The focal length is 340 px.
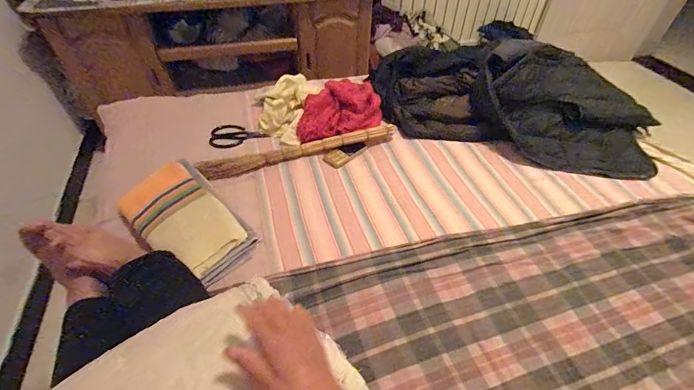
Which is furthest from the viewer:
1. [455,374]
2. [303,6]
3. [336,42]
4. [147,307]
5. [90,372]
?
[336,42]

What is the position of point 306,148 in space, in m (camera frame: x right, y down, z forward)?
(-0.109, -0.127, 0.933)

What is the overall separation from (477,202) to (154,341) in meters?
0.733

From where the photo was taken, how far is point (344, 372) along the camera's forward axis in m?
0.427

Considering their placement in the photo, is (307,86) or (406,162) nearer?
(406,162)

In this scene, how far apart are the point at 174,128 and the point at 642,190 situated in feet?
4.817

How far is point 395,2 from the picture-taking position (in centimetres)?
201.6

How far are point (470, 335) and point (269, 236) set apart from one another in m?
0.451

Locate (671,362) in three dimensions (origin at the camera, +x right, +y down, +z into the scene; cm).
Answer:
(57.5, 29.7, 59.1)

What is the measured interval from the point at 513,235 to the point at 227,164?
2.355 feet

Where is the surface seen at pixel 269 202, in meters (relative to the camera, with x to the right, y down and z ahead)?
(-0.188, 0.018, 0.829)

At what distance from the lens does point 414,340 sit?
61.7 centimetres

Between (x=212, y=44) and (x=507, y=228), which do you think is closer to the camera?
(x=507, y=228)

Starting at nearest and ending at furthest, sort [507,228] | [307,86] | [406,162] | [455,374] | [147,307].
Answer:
[455,374], [147,307], [507,228], [406,162], [307,86]

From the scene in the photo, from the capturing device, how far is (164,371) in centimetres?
40.1

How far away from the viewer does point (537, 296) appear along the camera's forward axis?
0.668m

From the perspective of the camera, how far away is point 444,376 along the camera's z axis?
57.0cm

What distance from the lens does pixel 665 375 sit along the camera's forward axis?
577mm

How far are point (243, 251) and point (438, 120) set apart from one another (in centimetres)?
68.1

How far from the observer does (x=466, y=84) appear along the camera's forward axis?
106.0 centimetres

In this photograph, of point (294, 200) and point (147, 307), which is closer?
point (147, 307)

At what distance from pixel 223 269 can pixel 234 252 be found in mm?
38

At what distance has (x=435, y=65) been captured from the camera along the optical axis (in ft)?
3.661
